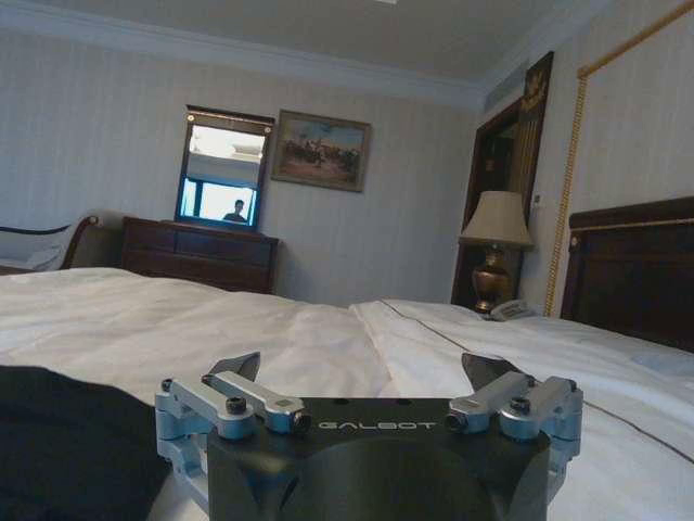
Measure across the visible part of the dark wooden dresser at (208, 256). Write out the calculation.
True size ≈ 111.5 cm
Endpoints: (124, 245), (274, 266)
Size in the image = √((274 − 124)² + (266 − 245)²) = 151 px
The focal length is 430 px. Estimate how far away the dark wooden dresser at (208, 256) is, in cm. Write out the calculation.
Distance from the camera = focal length × true size / size in the image = 430 × 111.5 / 151 = 317.5 cm
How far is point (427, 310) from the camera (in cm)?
123.5
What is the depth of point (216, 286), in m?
3.188
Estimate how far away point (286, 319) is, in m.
1.264
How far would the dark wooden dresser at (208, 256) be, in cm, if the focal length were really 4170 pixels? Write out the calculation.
Distance from the camera = focal length × true size / size in the image = 4170 × 111.5 / 151 = 3079.2 cm
